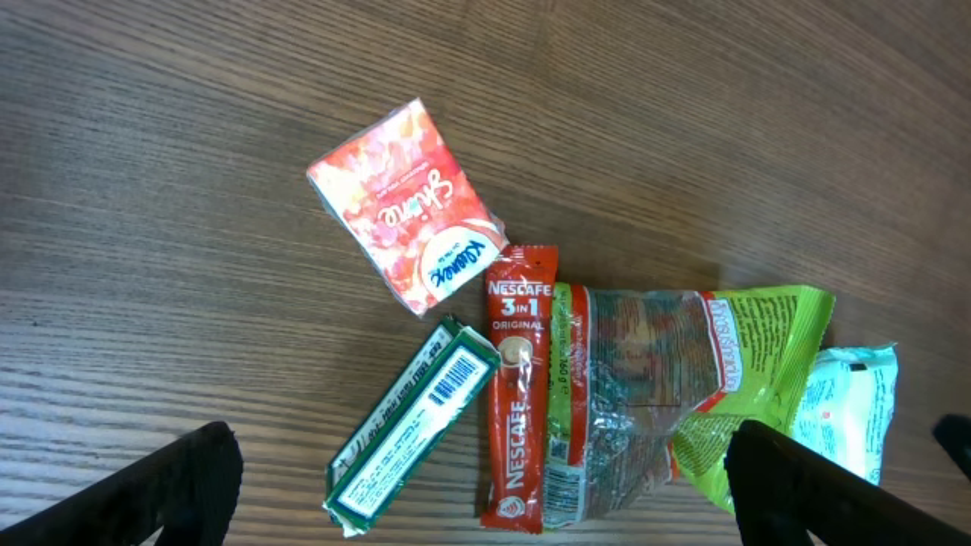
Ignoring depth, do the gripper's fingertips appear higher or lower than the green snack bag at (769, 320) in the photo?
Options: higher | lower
lower
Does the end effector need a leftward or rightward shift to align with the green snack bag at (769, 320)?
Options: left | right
right
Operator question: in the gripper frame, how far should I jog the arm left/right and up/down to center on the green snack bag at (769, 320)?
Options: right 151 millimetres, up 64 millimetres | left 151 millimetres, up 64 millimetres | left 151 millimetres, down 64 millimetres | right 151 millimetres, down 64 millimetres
right 151 millimetres, down 64 millimetres
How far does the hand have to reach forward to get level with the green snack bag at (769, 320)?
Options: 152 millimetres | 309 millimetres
152 millimetres
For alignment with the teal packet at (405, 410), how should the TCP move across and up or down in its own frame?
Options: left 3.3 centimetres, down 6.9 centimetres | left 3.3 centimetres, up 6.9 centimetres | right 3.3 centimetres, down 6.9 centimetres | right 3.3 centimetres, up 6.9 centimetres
left 3.3 centimetres, down 6.9 centimetres
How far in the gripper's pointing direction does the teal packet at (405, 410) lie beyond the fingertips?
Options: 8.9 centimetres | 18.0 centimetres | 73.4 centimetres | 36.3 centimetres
8.9 centimetres
